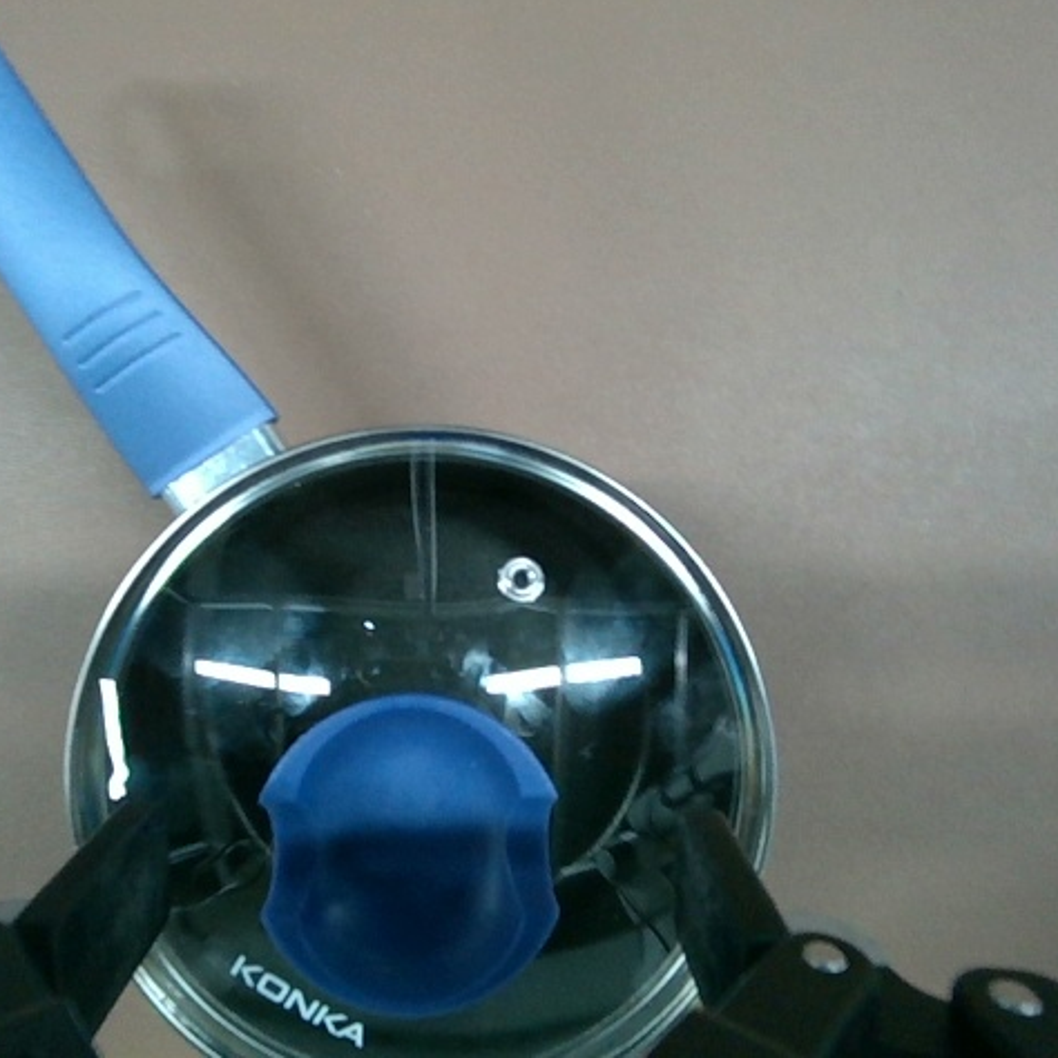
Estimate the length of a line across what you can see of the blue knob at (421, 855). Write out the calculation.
Real span ≈ 5.2 cm
Endpoints: (273, 855), (550, 855)
Apparent span = 550 - 273 = 277 px
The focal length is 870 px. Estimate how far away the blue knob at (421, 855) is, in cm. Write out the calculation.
Distance = focal length × real span / apparent span = 870 × 5.2 / 277 = 16.3 cm
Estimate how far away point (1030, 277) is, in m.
0.295
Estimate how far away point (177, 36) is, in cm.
29.3
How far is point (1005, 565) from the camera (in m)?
0.295
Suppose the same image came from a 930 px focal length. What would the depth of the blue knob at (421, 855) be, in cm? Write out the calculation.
Distance = focal length × real span / apparent span = 930 × 5.2 / 277 = 17.5 cm
